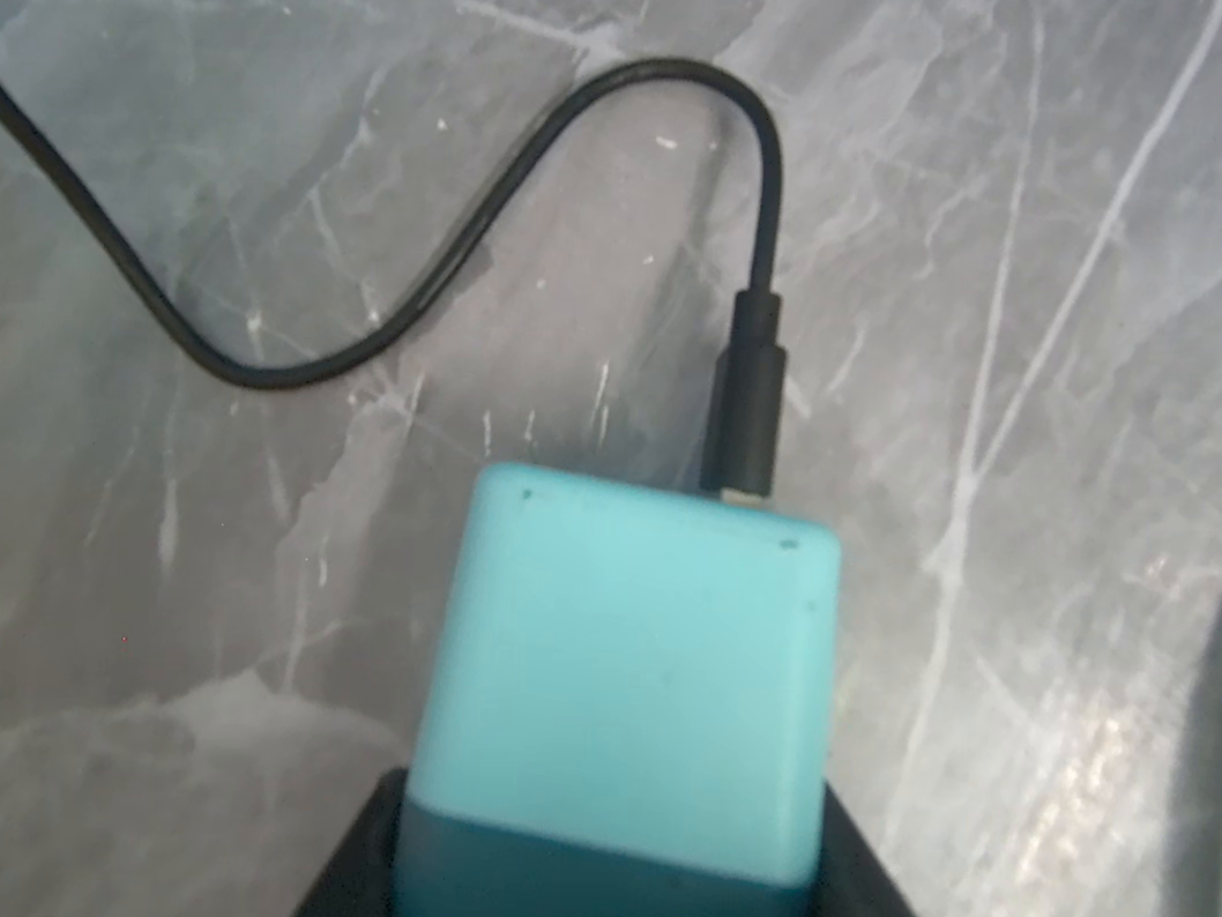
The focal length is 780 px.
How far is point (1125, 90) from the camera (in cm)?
11.4
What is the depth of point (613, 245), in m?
0.112
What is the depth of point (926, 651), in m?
0.102
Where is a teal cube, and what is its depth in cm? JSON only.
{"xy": [609, 830], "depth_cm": 7.3}
